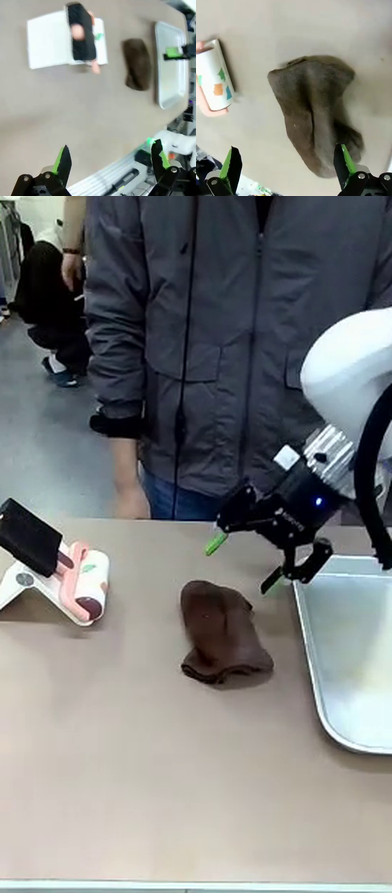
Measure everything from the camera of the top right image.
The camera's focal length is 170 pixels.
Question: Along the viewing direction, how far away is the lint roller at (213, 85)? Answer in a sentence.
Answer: The z-distance from the camera to the lint roller at (213, 85) is 26 cm.

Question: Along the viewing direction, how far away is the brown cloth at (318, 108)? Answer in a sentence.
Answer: The z-distance from the camera to the brown cloth at (318, 108) is 19 cm.

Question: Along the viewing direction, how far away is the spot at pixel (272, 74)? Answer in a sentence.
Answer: The z-distance from the camera to the spot at pixel (272, 74) is 20 cm.

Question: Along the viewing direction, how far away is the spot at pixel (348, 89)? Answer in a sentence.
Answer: The z-distance from the camera to the spot at pixel (348, 89) is 20 cm.

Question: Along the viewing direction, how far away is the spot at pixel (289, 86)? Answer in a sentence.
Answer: The z-distance from the camera to the spot at pixel (289, 86) is 20 cm.

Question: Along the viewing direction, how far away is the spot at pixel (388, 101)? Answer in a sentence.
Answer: The z-distance from the camera to the spot at pixel (388, 101) is 18 cm.

